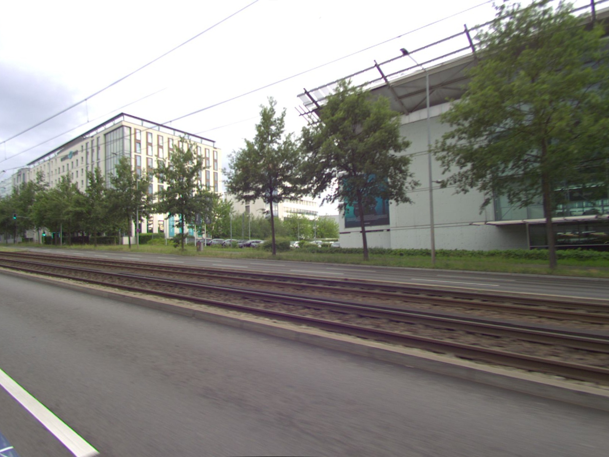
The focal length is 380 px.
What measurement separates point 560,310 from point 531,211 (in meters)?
27.7

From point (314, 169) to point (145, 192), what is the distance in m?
29.4

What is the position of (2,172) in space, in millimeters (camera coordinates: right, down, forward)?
(-26589, -4773, 31451)

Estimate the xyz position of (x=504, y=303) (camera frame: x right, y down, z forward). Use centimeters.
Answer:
(455, 168, 909)

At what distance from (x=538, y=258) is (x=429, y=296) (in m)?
19.2

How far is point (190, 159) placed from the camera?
39387 mm

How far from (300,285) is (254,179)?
16.4 metres

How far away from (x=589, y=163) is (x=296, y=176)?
51.5ft

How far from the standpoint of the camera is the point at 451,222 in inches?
1447

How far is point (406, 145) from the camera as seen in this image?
2355 centimetres

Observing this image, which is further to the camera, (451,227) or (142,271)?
(451,227)

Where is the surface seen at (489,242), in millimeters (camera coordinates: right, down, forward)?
(16186, 1173, 34792)

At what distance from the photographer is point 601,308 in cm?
821

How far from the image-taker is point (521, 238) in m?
33.3

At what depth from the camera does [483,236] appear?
115 feet

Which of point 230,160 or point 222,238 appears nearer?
point 230,160

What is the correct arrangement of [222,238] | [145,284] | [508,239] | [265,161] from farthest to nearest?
[222,238] > [508,239] > [265,161] > [145,284]

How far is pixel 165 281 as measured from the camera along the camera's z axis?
1267cm

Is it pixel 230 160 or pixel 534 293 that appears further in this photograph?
pixel 230 160

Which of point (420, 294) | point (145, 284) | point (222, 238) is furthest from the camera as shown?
point (222, 238)

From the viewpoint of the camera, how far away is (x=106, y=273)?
15.0 meters

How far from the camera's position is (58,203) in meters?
60.0

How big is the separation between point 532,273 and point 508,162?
5.22 meters
